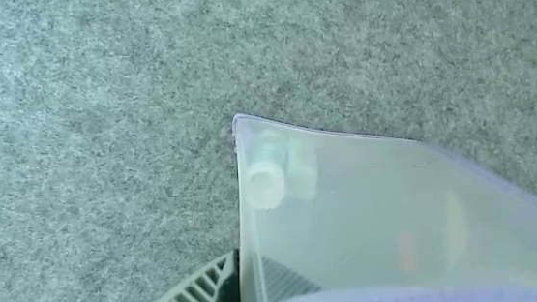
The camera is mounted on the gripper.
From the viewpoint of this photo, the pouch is 0.269 m away.
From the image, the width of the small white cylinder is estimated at 0.022 m.
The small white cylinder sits 0.257 m from the camera.
